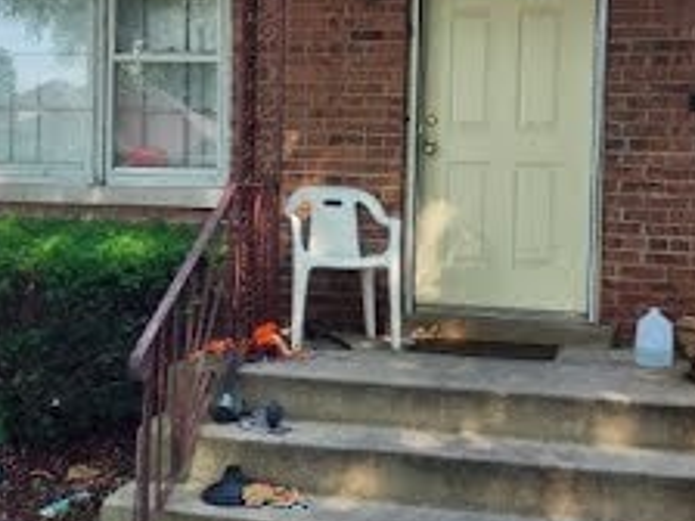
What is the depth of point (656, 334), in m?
5.090
